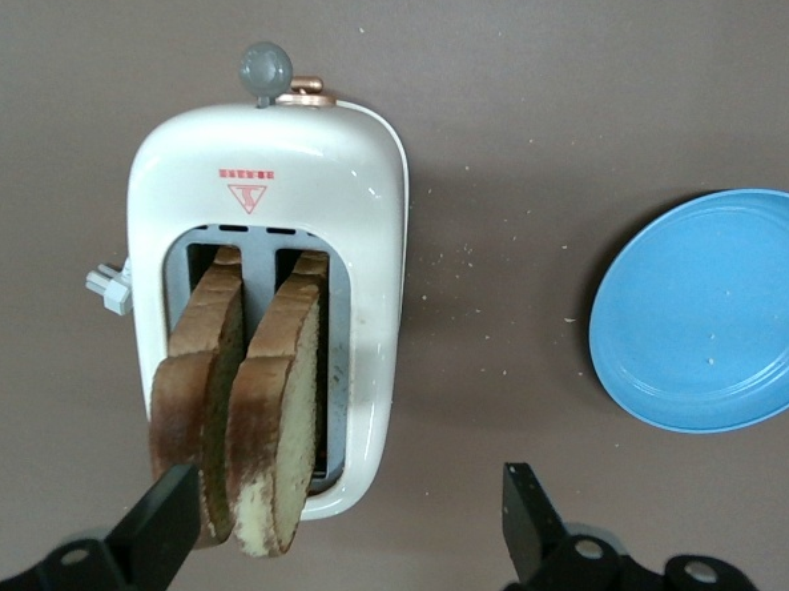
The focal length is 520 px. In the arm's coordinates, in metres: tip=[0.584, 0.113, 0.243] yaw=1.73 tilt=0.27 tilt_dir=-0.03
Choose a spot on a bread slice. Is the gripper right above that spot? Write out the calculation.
Bread slice: pixel (272, 398)
Going straight down, the gripper lands at: (372, 344)
Offset right in the picture ≈ -0.032 m
Offset up in the picture ≈ 0.011 m, after correcting for the viewing angle (in raw pixels, the point is below the landing spot)
Picture right, in the arm's axes = (cos(yaw), sin(yaw)) = (cos(1.73), sin(1.73)) = (-0.159, 0.987)
Picture up, in the arm's axes = (-sin(yaw), cos(yaw)) = (-0.987, -0.159)
Move = offset right · picture right + offset up · picture up = -0.032 · (-0.159, 0.987) + 0.011 · (-0.987, -0.159) = (-0.006, -0.033) m
New position = tip + move = (0.584, 0.113) + (-0.006, -0.033) = (0.578, 0.080) m
Length of the move = √((-0.006)² + (-0.033)²) = 0.034 m
Lined up (within 0.02 m)? 0.034 ≥ 0.02, so no
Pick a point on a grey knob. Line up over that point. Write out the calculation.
Grey knob: pixel (266, 65)
Going straight down, the gripper lands at: (372, 344)
Offset right in the picture ≈ -0.044 m
Offset up in the picture ≈ 0.126 m
Picture right, in the arm's axes = (cos(yaw), sin(yaw)) = (cos(1.73), sin(1.73)) = (-0.159, 0.987)
Picture up, in the arm's axes = (-sin(yaw), cos(yaw)) = (-0.987, -0.159)
Move = offset right · picture right + offset up · picture up = -0.044 · (-0.159, 0.987) + 0.126 · (-0.987, -0.159) = (-0.117, -0.063) m
New position = tip + move = (0.584, 0.113) + (-0.117, -0.063) = (0.467, 0.050) m
Length of the move = √((-0.117)² + (-0.063)²) = 0.133 m
Lined up before moving (within 0.02 m)? 0.133 ≥ 0.02, so no
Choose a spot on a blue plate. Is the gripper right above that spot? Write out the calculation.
Blue plate: pixel (697, 320)
Going straight down, the gripper lands at: (372, 344)
Offset right in the picture ≈ 0.244 m
Offset up in the picture ≈ -0.060 m, after correcting for the viewing angle (in raw pixels, the point is above the landing spot)
Picture right, in the arm's axes = (cos(yaw), sin(yaw)) = (cos(1.73), sin(1.73)) = (-0.159, 0.987)
Picture up, in the arm's axes = (-sin(yaw), cos(yaw)) = (-0.987, -0.159)
Move = offset right · picture right + offset up · picture up = 0.244 · (-0.159, 0.987) + (-0.060) · (-0.987, -0.159) = (0.020, 0.250) m
New position = tip + move = (0.584, 0.113) + (0.020, 0.250) = (0.604, 0.363) m
Length of the move = √(0.020² + 0.250²) = 0.251 m
Lined up (within 0.02 m)? 0.251 ≥ 0.02, so no
